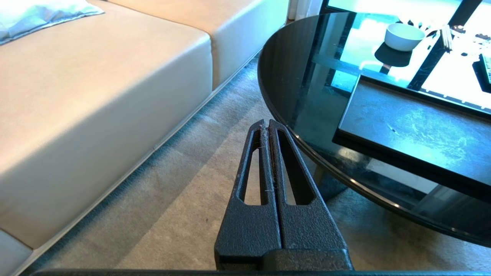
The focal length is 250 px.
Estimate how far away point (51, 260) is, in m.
0.762
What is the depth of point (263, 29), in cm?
136.2
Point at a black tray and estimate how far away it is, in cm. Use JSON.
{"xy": [422, 132], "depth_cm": 55.0}
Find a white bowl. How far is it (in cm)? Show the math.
Location: (404, 35)
Opposite edges: (385, 33), (419, 41)
Apparent size = √((419 − 385)² + (41 − 33)²) = 35 px
True size ≈ 10.6 cm
Distance from the camera = focal length × true size / apparent size = 250 × 10.6 / 35 = 75.7 cm
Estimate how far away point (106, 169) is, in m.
0.710
